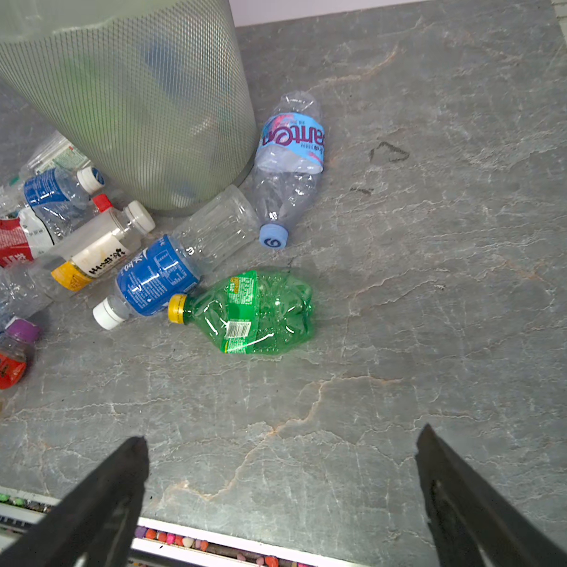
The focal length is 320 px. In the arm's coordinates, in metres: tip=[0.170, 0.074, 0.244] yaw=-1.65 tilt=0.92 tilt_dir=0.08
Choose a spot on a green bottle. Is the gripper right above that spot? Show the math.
Green bottle: pixel (253, 313)
Spot straight below the gripper: (328, 440)
Offset right in the picture ≈ -0.068 m
Offset up in the picture ≈ 0.111 m
Picture right, in the arm's axes = (cos(yaw), sin(yaw)) = (cos(-1.65), sin(-1.65)) = (-0.079, -0.997)
Picture up, in the arm's axes = (-sin(yaw), cos(yaw)) = (0.997, -0.079)
Move = offset right × picture right + offset up × picture up = -0.068 × (-0.079, -0.997) + 0.111 × (0.997, -0.079) = (0.116, 0.059) m
New position = tip + move = (0.170, 0.074) + (0.116, 0.059) = (0.286, 0.133) m
Distance to move = √(0.116² + 0.059²) = 0.130 m
Lined up (within 0.02 m)? 0.130 ≥ 0.02, so no
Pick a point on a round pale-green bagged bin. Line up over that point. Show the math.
Round pale-green bagged bin: pixel (131, 73)
Spot straight below the gripper: (328, 440)
Offset right in the picture ≈ -0.133 m
Offset up in the picture ≈ 0.256 m
Picture right, in the arm's axes = (cos(yaw), sin(yaw)) = (cos(-1.65), sin(-1.65)) = (-0.079, -0.997)
Picture up, in the arm's axes = (-sin(yaw), cos(yaw)) = (0.997, -0.079)
Move = offset right × picture right + offset up × picture up = -0.133 × (-0.079, -0.997) + 0.256 × (0.997, -0.079) = (0.266, 0.112) m
New position = tip + move = (0.170, 0.074) + (0.266, 0.112) = (0.436, 0.186) m
Distance to move = √(0.266² + 0.112²) = 0.289 m
Lined up before moving (within 0.02 m)? 0.289 ≥ 0.02, so no
